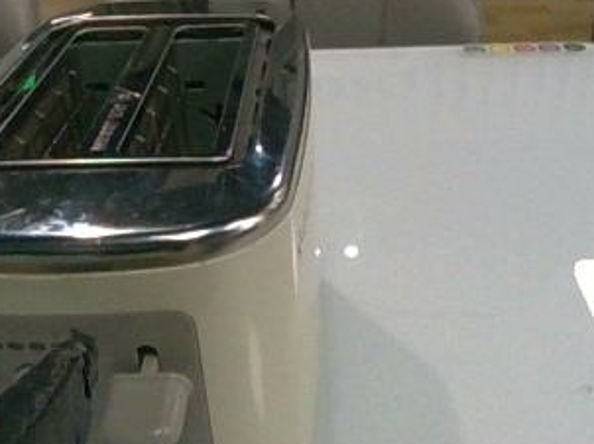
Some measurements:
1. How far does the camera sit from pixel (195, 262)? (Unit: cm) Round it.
Roughly 25 cm
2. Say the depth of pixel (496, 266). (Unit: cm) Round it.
Roughly 54 cm
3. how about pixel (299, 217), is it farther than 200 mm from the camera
Yes
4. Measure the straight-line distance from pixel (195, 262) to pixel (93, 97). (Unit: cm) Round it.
Roughly 19 cm
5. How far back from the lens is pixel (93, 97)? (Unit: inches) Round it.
Roughly 16 in
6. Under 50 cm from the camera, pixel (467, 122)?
No
